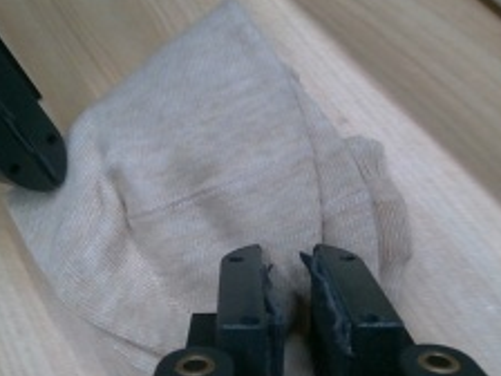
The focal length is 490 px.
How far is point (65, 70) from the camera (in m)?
0.160
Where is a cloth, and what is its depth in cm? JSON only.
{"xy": [218, 168], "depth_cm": 10.1}
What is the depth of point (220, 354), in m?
0.065
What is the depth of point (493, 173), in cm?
13.2
